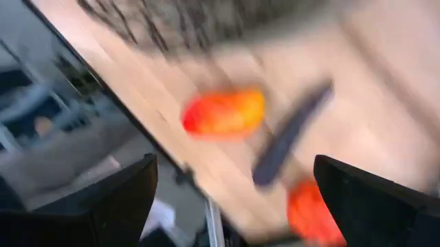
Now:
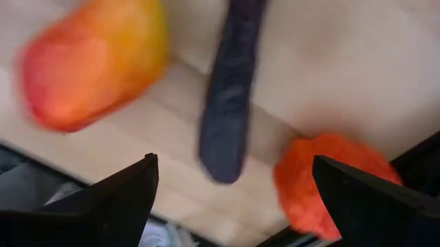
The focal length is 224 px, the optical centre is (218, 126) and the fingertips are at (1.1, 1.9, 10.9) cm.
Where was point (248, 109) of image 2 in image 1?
[288, 156]
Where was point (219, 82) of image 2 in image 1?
[282, 138]
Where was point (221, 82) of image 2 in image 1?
[281, 139]
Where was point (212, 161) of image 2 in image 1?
[260, 172]
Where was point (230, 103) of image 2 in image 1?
[281, 150]
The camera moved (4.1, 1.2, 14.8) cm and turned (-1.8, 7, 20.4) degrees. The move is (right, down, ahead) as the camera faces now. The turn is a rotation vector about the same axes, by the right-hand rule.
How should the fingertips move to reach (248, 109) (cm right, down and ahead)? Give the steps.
Match in image 1: (288, 156)
Lens distortion: small, but the point shifts too little to triangulate reliably
Depth ~ 14.0 cm
Right of the camera = (x - centre x) * depth / focal length = (248 - 218) * 14.0 / 224 = 1.9 cm
Down from the camera = (y - centre y) * depth / focal length = (109 - 126) * 14.0 / 224 = -1.1 cm
Offset = (right, down, depth) - fingertips = (1.9, -1.1, 14.0) - (1.1, 1.9, 10.9) = (0.8, -3.0, 3.1) cm
Would closing now pinch that exact spot? no
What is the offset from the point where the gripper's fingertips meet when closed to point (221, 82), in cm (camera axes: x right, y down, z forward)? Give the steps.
Match in image 1: (281, 139)
Lens distortion: small
Corrected for the turn = (281, 139) rotated by (1.8, -7, -20.4) degrees = (252, 114)
Shift in y = 114 - 82 = 32 px
Pixels from centre = 114 - 126 = -12 px
Depth = (focal length * move down - pixels from centre * move ahead) / shift = (224 * 1.2 - (-12) * 14.8) / 32 = (268.8 - (-177.6)) / 32 = 446.4 / 32 = 13.9 cm
Right of the camera = (x - centre x) * depth / focal length = (221 - 218) * 13.9 / 224 = 0.2 cm
Down from the camera = (y - centre y) * depth / focal length = (82 - 126) * 13.9 / 224 = -2.7 cm
Offset = (right, down, depth) - fingertips = (0.2, -2.7, 13.9) - (1.1, 1.9, 10.9) = (-0.9, -4.6, 3.0) cm
Would closing now pinch that exact spot? no
